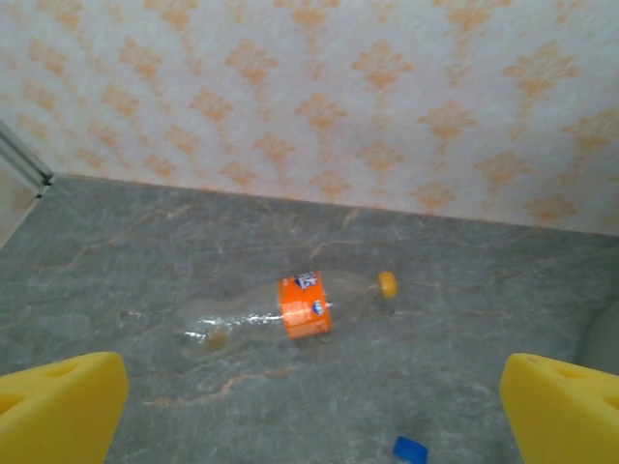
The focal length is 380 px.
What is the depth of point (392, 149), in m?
0.459
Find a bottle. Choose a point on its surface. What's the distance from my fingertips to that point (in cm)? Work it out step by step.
Where the fingertips would meet: at (314, 370), depth ~ 9.3 cm
Bottle: at (297, 306), depth ~ 40.8 cm
Forward = object depth - fingertip depth = 40.8 - 9.3 = 31.5 cm
Right of the fingertips ~ -1.8 cm
Down from the fingertips ~ 4.9 cm
Distance = sqrt(forward**2 + right**2 + down**2) = sqrt(31.5**2 + (-1.8)**2 + 4.9**2) = 31.9 cm
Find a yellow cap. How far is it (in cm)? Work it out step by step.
Pixel: (388, 280)
Edge pixels: (387, 272), (387, 297)
Apparent size = 297 - 272 = 25 px
Real size ~ 2.9 cm
Distance from the camera = focal length * real size / apparent size = 380 * 2.9 / 25 = 44.1 cm
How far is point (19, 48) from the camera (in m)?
0.482
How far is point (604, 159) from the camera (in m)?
0.396
